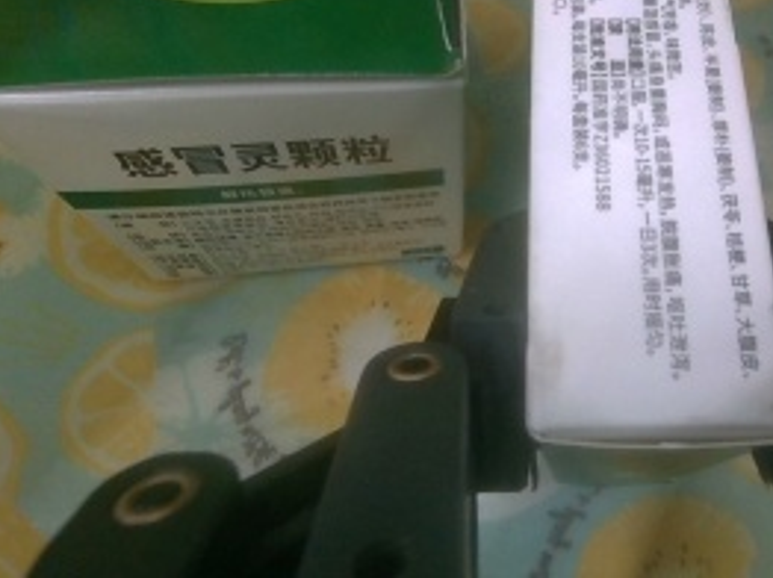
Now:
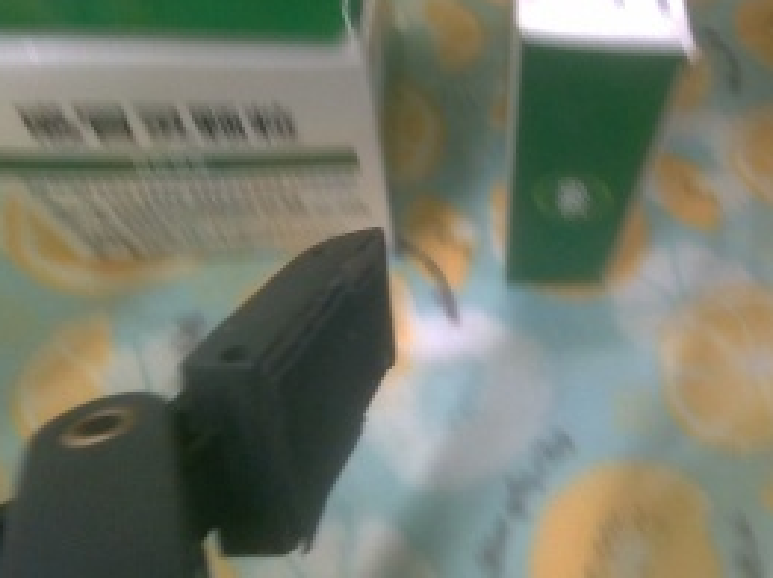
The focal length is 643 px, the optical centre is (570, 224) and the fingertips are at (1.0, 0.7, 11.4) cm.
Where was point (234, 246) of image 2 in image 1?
[307, 261]
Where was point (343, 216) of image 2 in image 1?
[420, 228]
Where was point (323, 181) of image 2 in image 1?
[405, 199]
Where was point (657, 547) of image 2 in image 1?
out of view
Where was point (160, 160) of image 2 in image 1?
[248, 188]
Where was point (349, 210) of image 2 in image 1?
[427, 223]
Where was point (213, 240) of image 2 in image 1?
[287, 256]
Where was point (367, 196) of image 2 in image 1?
[446, 210]
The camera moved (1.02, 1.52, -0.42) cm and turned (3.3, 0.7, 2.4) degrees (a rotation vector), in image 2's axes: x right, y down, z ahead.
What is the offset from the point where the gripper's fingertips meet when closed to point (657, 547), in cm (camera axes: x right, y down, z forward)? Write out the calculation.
Match in image 1: out of view, so can't triangulate
Estimated depth ≈ 14.8 cm
Right of the camera = (x - centre x) · depth / focal length = (657 - 570) · 14.8 / 643 = 2.0 cm
Down from the camera = (y - centre y) · depth / focal length = (547 - 224) · 14.8 / 643 = 7.4 cm
From the fingertips = (right, down, depth) - fingertips = (2.0, 7.4, 14.8) - (1.0, 0.7, 11.4) = (1.0, 6.7, 3.4) cm
If I closed now, would that point be between the fingertips? no
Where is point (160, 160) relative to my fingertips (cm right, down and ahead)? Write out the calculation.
Match in image 1: (248, 188)
Lens distortion: small
Without the rotation = (248, 188) rotated by (-3.3, -0.7, -2.4) degrees = (238, 239)
Shift in y = 239 - 160 = 79 px
Pixels from centre = 239 - 224 = 15 px
Depth = (focal length · move down - pixels from centre · move ahead) / shift = (643 · 1.52 - 15 · (-0.42)) / 79 = (977.36 - (-6.3)) / 79 = 983.66 / 79 = 12.5 cm
Right of the camera = (x - centre x) · depth / focal length = (160 - 570) · 12.5 / 643 = -8.0 cm
Down from the camera = (y - centre y) · depth / focal length = (160 - 224) · 12.5 / 643 = -1.2 cm
From the fingertips = (right, down, depth) - fingertips = (-8.0, -1.2, 12.5) - (1.0, 0.7, 11.4) = (-9.0, -1.9, 1.1) cm
If I closed now, would that point be between the fingertips? no
